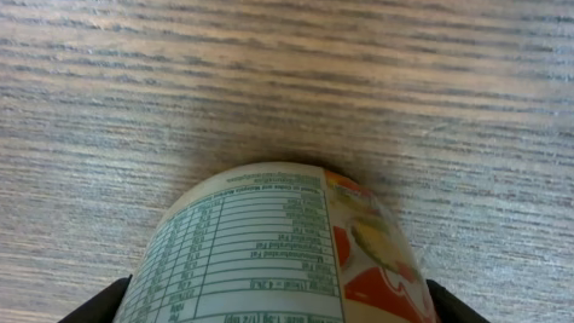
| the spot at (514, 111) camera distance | 88 mm |
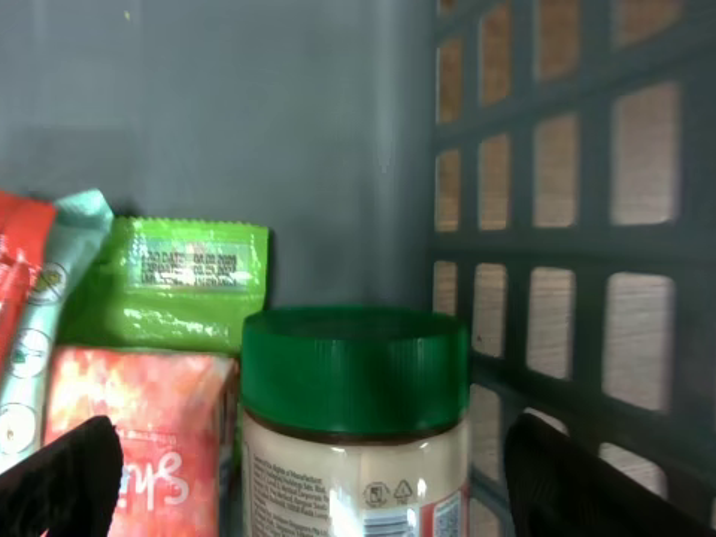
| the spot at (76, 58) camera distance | 151 mm |
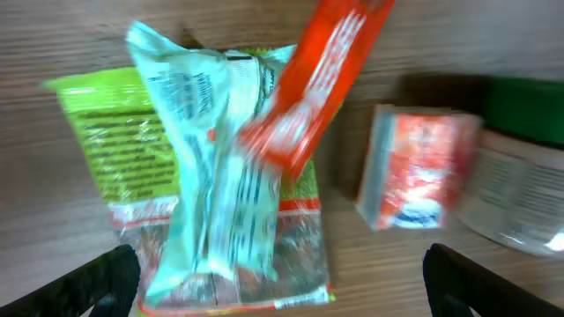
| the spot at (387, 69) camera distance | 157 mm |
